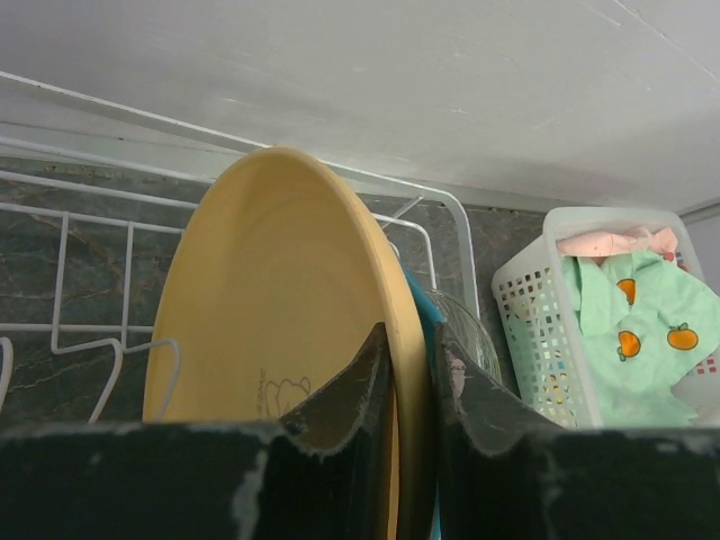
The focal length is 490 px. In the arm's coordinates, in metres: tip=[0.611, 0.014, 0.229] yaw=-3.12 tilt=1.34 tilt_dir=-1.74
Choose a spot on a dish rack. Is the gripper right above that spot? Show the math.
Dish rack: at (53, 95)
Where the gripper would land: (204, 404)
Offset right in the image ≈ -0.116 m
Offset up in the image ≈ 0.157 m
Image right, in the arm's axes = (cos(yaw), sin(yaw)) = (cos(-3.12), sin(-3.12)) = (-1.000, -0.022)
Image up, in the arm's axes = (-sin(yaw), cos(yaw)) = (0.022, -1.000)
Move = offset right × image right + offset up × image up = -0.116 × (-1.000, -0.022) + 0.157 × (0.022, -1.000) = (0.119, -0.154) m
Target = tip + move = (0.611, 0.014) + (0.119, -0.154) = (0.730, -0.140) m
Length of the move = √(0.119² + (-0.154)²) = 0.195 m
Lined up (within 0.02 m)? 0.195 ≥ 0.02, so no
